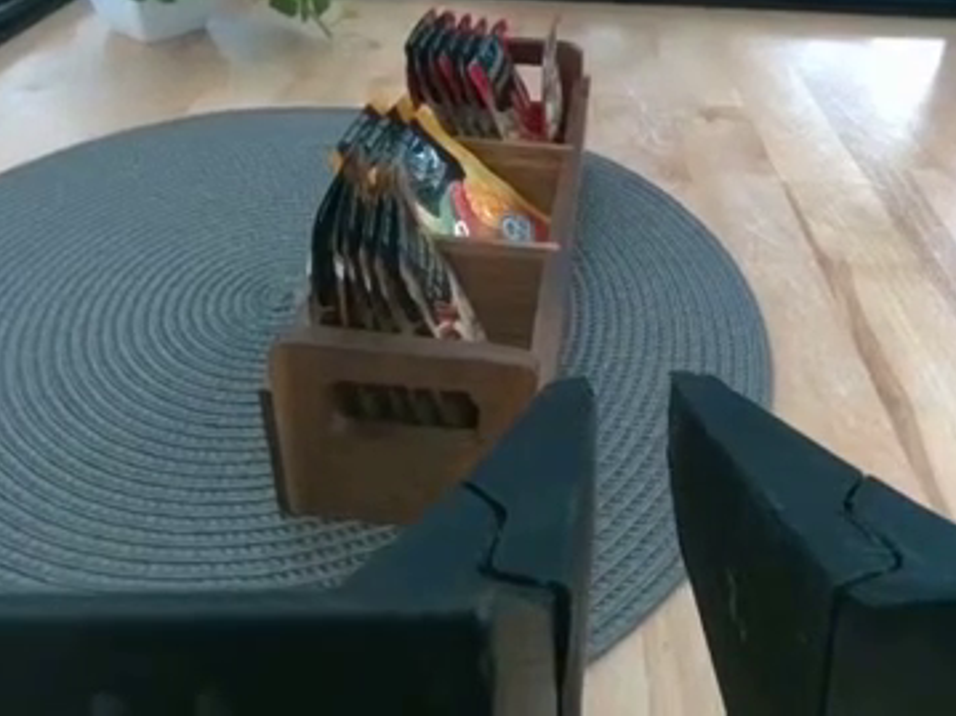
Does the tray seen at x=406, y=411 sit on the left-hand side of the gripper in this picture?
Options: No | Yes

Yes

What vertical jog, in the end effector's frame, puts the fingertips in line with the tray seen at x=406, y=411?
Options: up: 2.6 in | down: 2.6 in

down: 2.6 in

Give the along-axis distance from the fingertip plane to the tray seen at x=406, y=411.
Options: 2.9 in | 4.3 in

4.3 in

